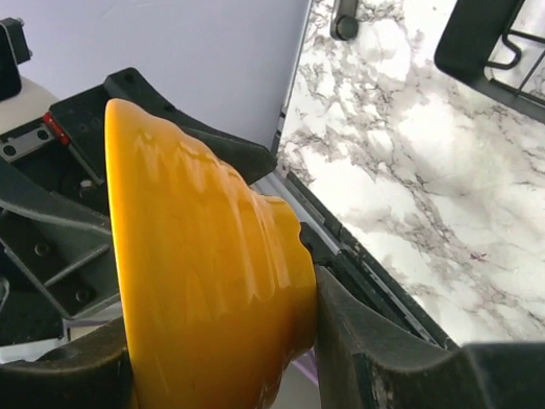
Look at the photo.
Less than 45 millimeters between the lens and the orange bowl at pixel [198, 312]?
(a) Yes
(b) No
(b)
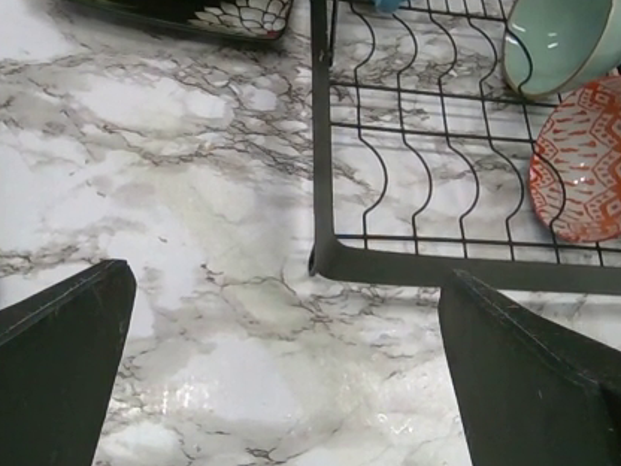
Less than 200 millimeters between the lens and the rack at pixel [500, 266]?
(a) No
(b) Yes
(a)
